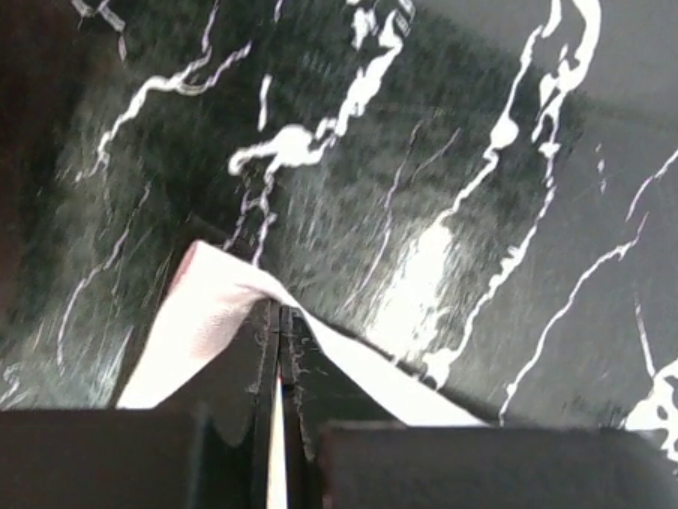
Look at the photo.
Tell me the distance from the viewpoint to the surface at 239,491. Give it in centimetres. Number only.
4.7
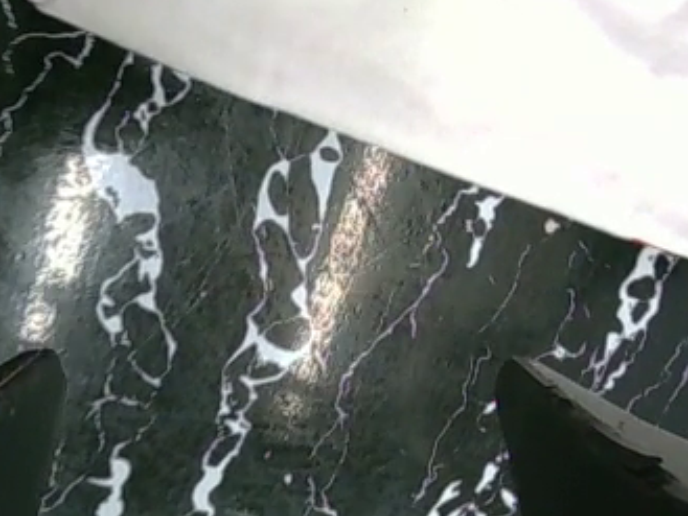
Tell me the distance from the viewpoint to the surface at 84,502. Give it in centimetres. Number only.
26.1
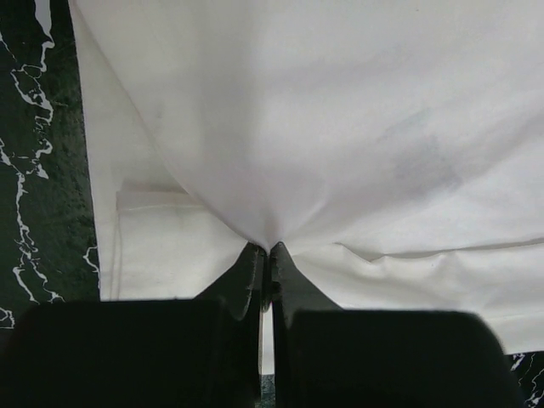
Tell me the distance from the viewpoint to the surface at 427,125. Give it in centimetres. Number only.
16.9
